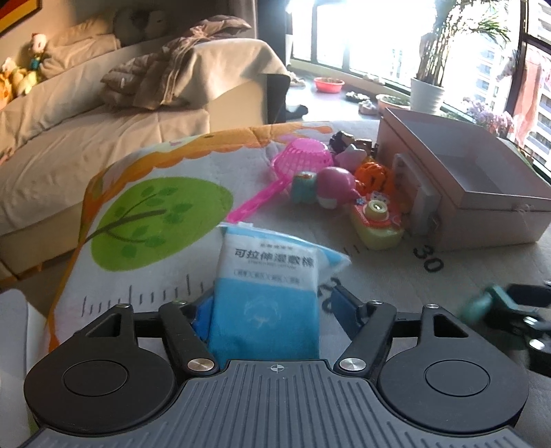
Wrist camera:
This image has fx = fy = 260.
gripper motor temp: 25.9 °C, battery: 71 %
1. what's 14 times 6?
it's 84
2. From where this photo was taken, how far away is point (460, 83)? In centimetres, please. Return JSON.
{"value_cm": 143.8}
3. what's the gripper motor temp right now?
25.9 °C
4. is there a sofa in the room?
yes, there's a beige sofa on the left.
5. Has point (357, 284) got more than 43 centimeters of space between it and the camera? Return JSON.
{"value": false}
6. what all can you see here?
there's a blue and orange pack, a pile of colorful toys, a grey bin, a patterned mat, a beige sofa, potted plants by a window and black gripper parts.
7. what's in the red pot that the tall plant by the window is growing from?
that pot is white, not red
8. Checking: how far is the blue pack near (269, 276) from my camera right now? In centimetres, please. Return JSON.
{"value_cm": 13.3}
